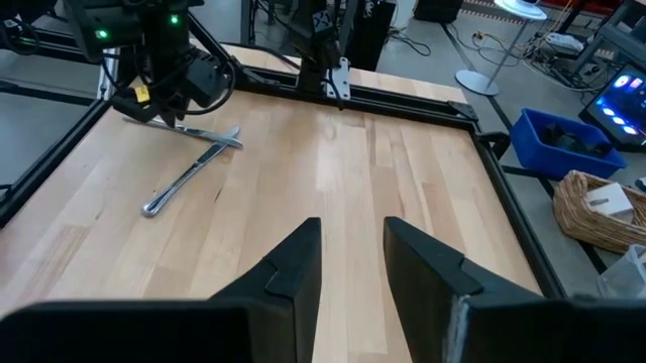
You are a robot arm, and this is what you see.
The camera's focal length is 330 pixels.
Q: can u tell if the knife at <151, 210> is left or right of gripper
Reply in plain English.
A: Relative to my fingers, the knife at <151, 210> is on my left.
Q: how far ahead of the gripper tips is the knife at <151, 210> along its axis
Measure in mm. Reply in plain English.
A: The remaining forward travel before the fingers are even with the knife at <151, 210> is 301 millimetres.
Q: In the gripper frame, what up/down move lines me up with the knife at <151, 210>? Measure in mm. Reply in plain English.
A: For the arm to point straight at the knife at <151, 210>, its up/down shift in the tool frame is 138 millimetres down.
